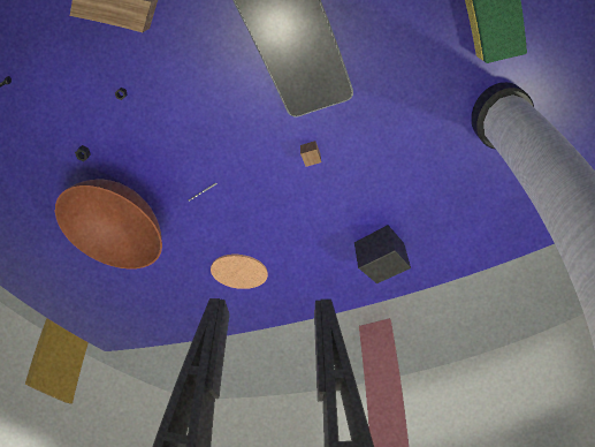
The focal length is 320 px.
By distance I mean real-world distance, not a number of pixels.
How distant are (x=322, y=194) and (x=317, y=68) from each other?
18.1cm

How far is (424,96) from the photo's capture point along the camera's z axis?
0.33m

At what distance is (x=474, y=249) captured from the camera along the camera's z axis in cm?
53.1

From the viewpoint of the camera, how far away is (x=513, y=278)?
7.232 ft

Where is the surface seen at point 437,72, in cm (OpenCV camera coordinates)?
(15.6, -16.9, 30.2)

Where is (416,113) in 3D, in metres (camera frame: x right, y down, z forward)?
(0.140, -0.130, 0.342)

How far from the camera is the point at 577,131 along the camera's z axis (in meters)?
0.34

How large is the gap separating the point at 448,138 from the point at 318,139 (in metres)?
0.17

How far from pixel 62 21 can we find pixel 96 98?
10.9 centimetres

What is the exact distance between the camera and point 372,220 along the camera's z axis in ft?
1.55

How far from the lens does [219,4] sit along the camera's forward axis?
251 millimetres

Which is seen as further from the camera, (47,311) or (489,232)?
(47,311)

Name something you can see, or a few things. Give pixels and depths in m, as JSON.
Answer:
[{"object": "phone", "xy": [294, 38], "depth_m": 0.275}, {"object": "cube", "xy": [310, 153], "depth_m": 0.363}, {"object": "nut", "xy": [119, 96], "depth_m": 0.311}, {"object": "block", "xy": [113, 7], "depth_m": 0.223}, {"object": "sponge", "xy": [495, 17], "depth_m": 0.228}, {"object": "bowl", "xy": [109, 224], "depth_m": 0.463}]

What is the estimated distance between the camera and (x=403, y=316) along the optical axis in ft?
8.38

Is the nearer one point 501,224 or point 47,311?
point 501,224

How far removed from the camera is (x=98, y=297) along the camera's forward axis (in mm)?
660

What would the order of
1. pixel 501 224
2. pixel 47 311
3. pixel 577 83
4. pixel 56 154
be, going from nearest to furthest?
1. pixel 577 83
2. pixel 56 154
3. pixel 501 224
4. pixel 47 311

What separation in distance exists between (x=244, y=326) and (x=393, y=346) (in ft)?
6.66
